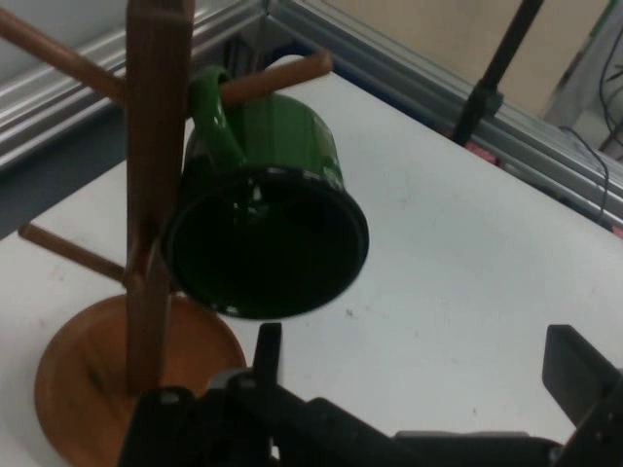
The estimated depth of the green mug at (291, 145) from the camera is 25.6cm.
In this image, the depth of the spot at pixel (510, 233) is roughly 65.4cm.
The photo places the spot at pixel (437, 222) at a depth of 64.0cm.
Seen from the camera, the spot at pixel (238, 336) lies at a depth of 49.2cm.
